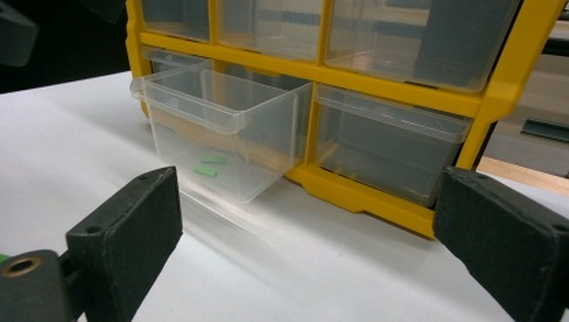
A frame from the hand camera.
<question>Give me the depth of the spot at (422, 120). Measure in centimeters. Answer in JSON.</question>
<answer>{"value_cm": 20.9}</answer>
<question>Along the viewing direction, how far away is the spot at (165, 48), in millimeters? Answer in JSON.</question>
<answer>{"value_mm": 334}</answer>
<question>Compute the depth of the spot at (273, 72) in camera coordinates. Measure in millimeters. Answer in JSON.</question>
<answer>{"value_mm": 270}</answer>
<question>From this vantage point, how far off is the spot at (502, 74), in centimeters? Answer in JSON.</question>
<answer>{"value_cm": 17.3}</answer>
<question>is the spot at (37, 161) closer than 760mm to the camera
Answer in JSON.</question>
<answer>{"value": true}</answer>
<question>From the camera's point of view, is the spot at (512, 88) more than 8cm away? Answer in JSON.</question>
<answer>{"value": true}</answer>
